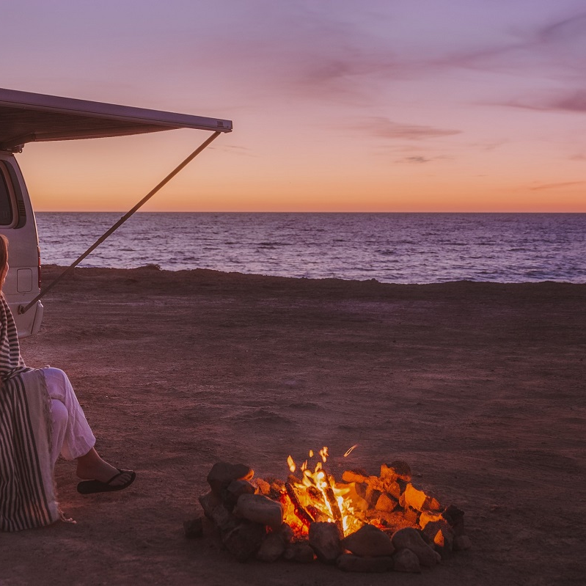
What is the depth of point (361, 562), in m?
3.939
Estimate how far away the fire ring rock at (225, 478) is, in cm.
433.2
